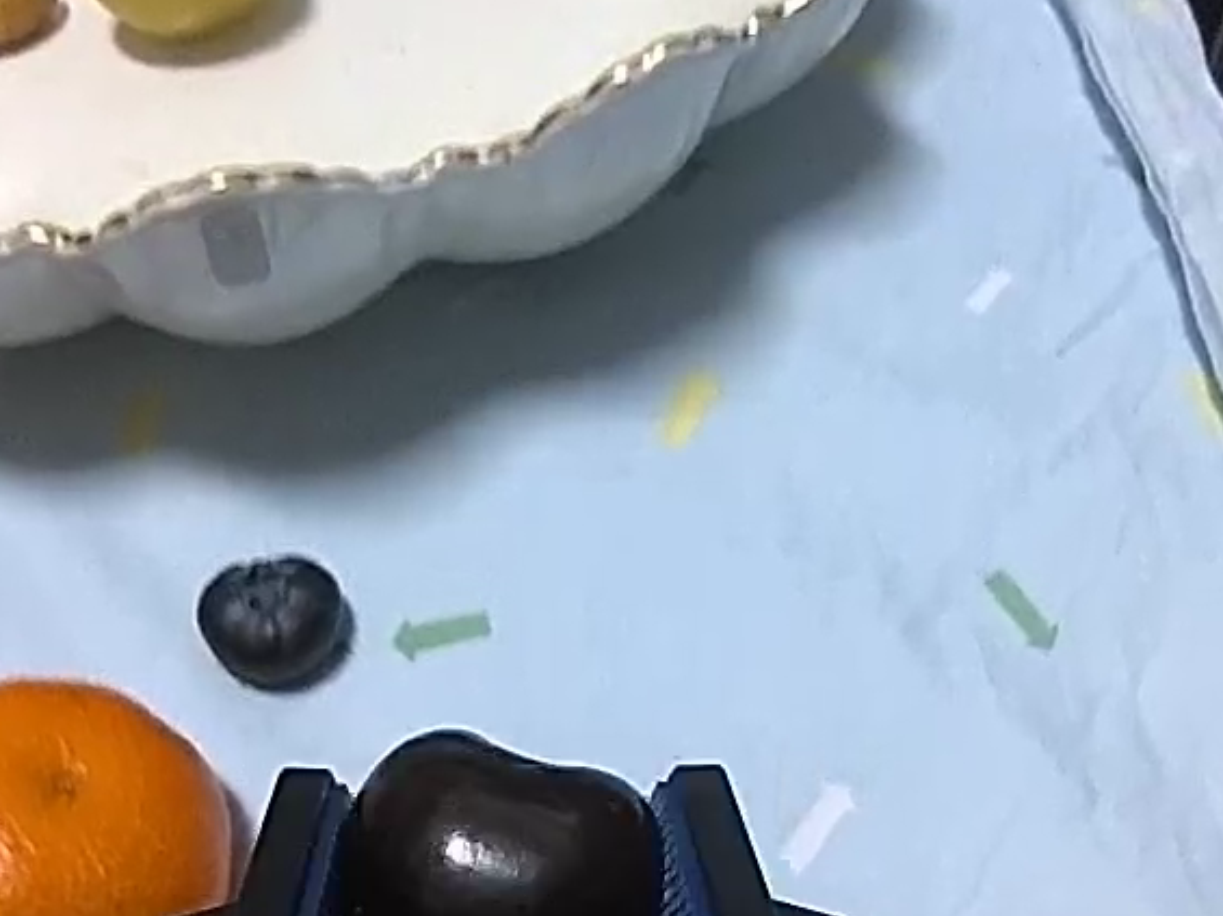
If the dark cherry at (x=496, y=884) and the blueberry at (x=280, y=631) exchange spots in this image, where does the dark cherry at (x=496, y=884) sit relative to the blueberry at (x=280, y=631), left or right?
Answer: left
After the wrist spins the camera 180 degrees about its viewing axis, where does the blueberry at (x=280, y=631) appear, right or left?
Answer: right
